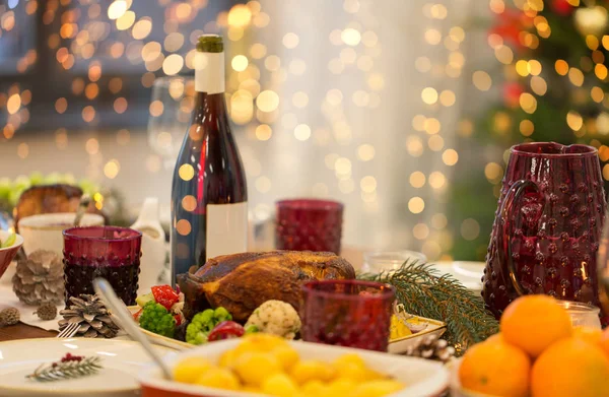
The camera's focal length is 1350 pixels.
Prompt: Please report the distance between the lens and pixel 218,106. Reply in plain English.
Response: Estimated at 1.61 meters.

Prompt: Camera distance of the red glass tumbler seen at 347,313? Reply in plain English.
Response: The red glass tumbler seen at 347,313 sits about 1.14 meters away.

Prompt: What's the depth to the sprig of greenery seen at 441,303? Reply in plain English.
Response: About 1.39 meters.

Prompt: Distance between the sprig of greenery seen at 441,303 and the wine bottle seen at 208,175 please
Reply in plain English.
Response: approx 0.36 meters

Prompt: What's the camera's distance to the roast turkey? Reply in plain English.
Response: The depth is 1.29 meters.

